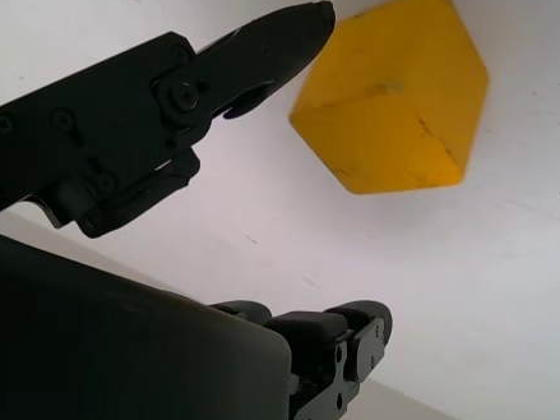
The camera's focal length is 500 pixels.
Ignore everything else; how wide is the yellow block? Answer in a sentence. Answer: It measures about 0.071 m.
